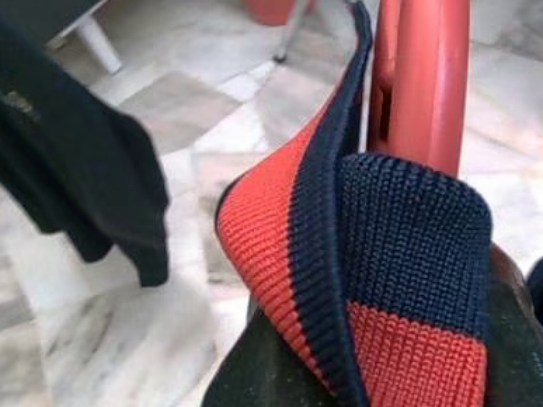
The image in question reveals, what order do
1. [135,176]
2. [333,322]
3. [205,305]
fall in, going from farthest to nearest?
[205,305] > [135,176] > [333,322]

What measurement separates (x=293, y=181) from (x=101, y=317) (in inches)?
41.72

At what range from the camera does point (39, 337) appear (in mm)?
1071

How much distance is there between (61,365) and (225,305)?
305 millimetres

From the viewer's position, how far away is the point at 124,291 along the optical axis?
1.08 m

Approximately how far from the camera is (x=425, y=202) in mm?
59

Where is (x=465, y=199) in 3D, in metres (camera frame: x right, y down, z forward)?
(0.022, 0.000, 0.061)

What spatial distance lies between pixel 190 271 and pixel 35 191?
1.124ft

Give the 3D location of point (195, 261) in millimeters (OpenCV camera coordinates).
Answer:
(-138, 109, 1074)

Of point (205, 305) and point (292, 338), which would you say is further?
point (205, 305)

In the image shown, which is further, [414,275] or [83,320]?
[83,320]

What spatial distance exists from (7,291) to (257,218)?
1.21 metres

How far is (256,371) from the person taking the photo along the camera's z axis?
2.38 inches

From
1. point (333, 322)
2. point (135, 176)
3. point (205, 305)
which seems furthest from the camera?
point (205, 305)

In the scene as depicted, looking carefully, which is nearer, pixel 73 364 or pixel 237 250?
pixel 237 250

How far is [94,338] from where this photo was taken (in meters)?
1.04

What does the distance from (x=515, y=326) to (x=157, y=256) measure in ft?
2.70

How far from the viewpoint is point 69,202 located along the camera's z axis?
0.81 metres

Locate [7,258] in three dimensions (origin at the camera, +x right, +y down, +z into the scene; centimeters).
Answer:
(-52.7, 11.3, 120.1)

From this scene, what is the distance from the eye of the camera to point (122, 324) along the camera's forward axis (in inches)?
40.92

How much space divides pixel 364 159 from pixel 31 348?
112.5 cm

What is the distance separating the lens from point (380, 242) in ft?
0.19

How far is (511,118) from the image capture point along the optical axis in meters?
1.12
